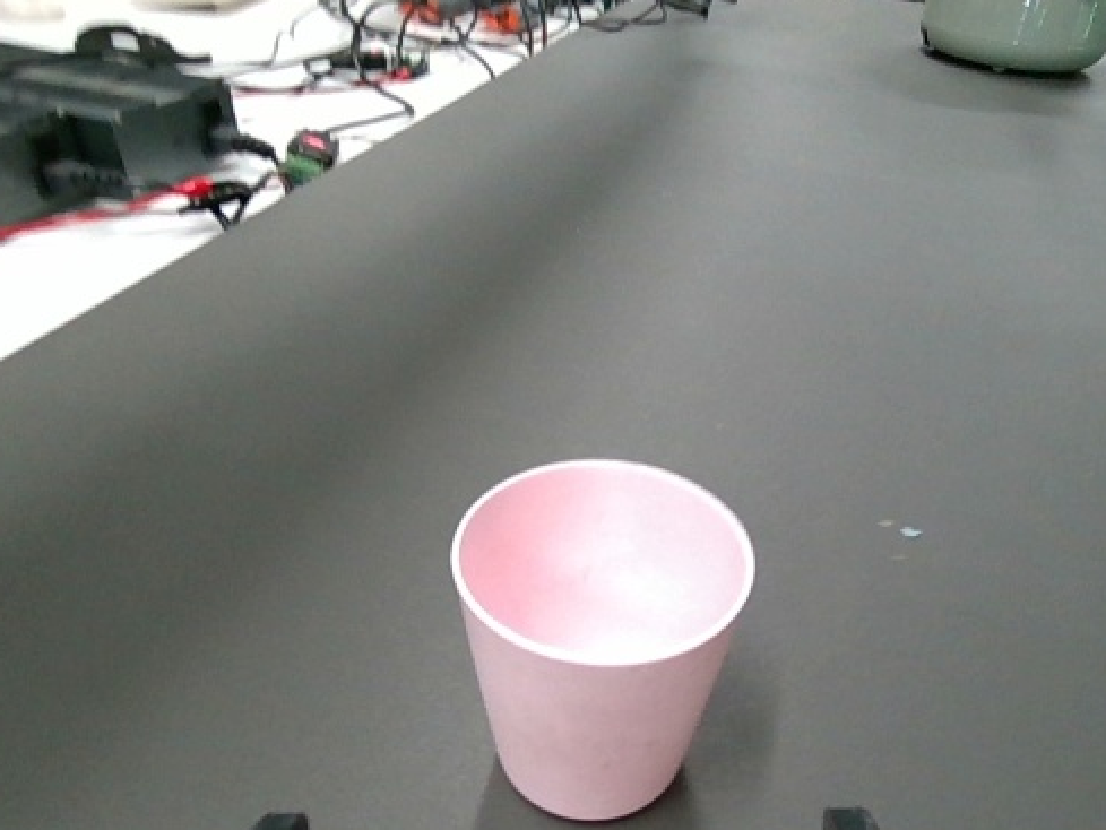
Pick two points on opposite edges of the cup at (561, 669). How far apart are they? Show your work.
Real size ≈ 9.8 cm
Opposite edges: (516, 787), (640, 464)
Size in pixels = sqrt((640 - 516)^2 + (787 - 464)^2) = 346 px
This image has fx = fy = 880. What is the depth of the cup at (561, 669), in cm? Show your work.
Depth = focal length * real size / size in pixels = 880 * 9.8 / 346 = 24.9 cm
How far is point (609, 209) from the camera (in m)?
0.631
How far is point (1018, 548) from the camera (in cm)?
36.2
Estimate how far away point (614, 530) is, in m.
0.255
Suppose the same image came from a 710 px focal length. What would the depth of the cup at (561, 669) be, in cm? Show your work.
Depth = focal length * real size / size in pixels = 710 * 9.8 / 346 = 20.1 cm
